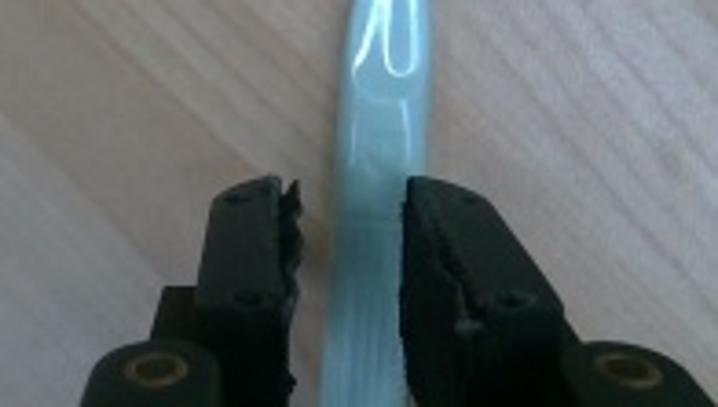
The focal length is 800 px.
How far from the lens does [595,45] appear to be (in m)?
0.115

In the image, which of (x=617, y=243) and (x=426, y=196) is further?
(x=617, y=243)

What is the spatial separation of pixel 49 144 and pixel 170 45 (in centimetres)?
2.3

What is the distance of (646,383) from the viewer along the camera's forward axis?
70mm

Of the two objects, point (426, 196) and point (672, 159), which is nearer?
point (426, 196)

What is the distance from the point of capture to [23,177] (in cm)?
11.5

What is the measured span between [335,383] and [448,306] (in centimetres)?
3.4

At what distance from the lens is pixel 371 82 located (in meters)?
0.113

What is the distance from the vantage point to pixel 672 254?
12.0 cm

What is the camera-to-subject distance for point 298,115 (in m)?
0.115

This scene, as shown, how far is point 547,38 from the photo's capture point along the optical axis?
0.115 m

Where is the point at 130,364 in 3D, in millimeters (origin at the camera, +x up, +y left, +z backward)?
(-14, 20, -68)

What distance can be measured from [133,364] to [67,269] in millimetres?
56

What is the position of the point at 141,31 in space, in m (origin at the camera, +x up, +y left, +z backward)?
(0.025, 0.032, -0.113)

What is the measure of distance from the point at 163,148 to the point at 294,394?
4.1cm

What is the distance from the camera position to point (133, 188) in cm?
11.6

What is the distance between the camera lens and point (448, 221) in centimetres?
8.7

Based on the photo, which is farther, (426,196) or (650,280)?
(650,280)

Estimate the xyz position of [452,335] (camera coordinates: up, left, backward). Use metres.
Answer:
(-0.012, -0.009, -0.077)

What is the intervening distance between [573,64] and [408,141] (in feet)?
0.083
